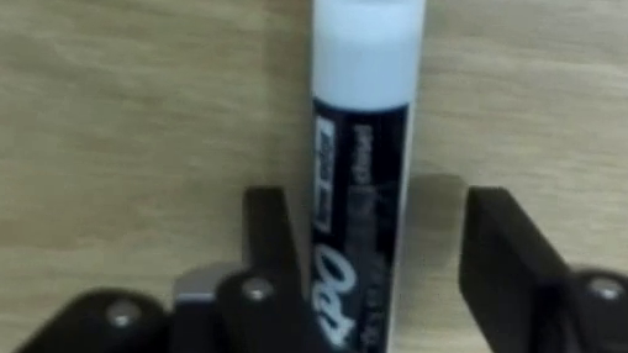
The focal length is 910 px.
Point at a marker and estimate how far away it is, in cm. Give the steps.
Pixel: (362, 183)
Endpoints: (312, 172), (408, 180)
Size in the image = sqrt((408 - 312)**2 + (180 - 172)**2) = 96 px
Actual size ~ 1.7 cm
Depth = focal length * actual size / size in the image = 910 * 1.7 / 96 = 16.1 cm
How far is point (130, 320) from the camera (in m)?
0.12
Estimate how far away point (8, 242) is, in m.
0.17
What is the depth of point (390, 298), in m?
0.17
